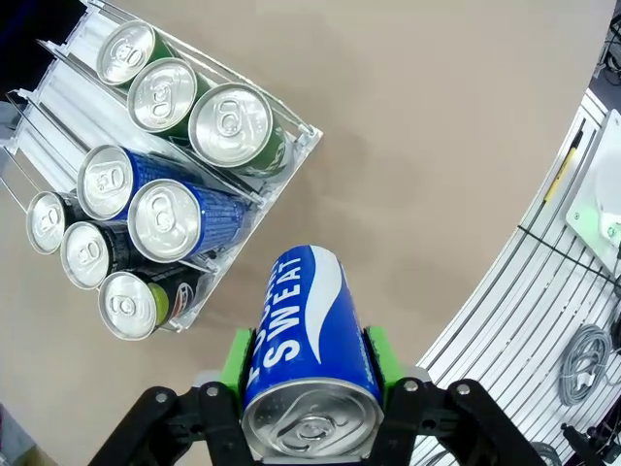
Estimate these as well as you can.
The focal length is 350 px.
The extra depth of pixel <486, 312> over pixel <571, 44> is 16 cm.
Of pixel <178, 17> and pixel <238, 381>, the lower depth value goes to pixel <238, 381>.
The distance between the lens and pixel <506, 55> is 31 cm.
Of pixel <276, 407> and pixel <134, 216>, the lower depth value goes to pixel <276, 407>.
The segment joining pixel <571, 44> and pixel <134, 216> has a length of 51 cm.
